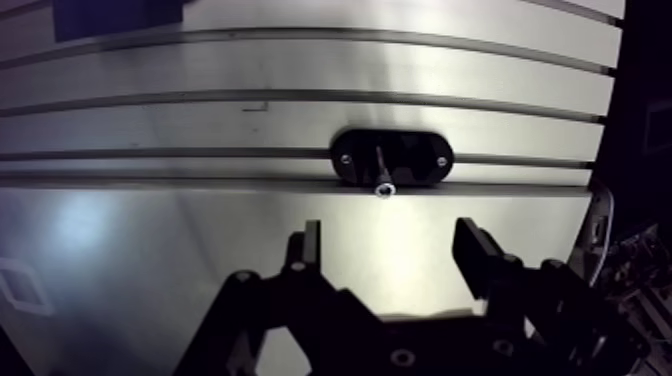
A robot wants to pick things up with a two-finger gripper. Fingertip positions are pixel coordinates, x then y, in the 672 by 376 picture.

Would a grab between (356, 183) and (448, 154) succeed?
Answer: Yes

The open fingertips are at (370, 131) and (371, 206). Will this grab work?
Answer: Yes

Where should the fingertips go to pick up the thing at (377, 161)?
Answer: [[353, 152], [438, 188]]

